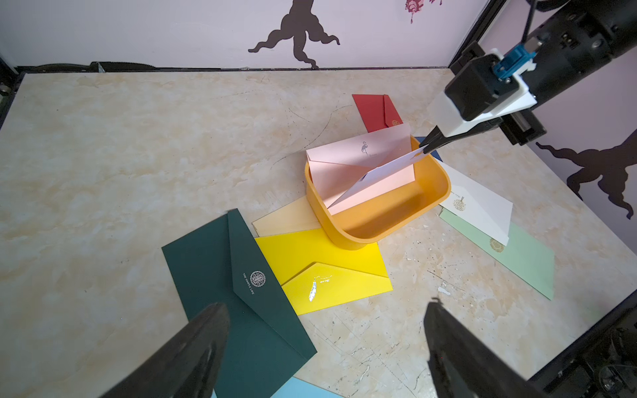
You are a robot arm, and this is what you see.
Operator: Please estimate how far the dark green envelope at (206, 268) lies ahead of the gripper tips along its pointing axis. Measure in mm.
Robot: about 164 millimeters
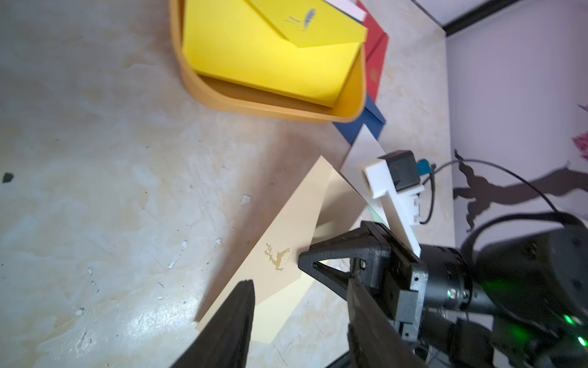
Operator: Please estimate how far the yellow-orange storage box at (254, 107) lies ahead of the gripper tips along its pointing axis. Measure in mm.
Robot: about 148 millimeters
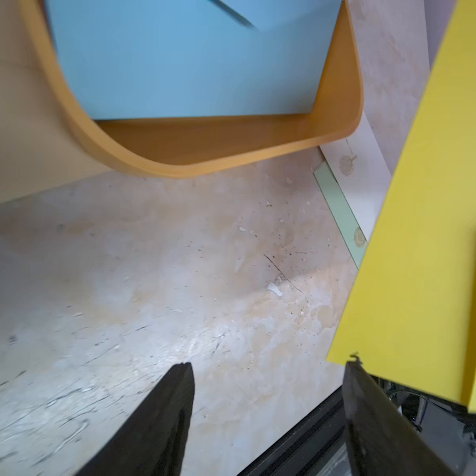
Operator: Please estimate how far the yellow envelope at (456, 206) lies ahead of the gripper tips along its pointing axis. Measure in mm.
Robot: about 54 millimeters
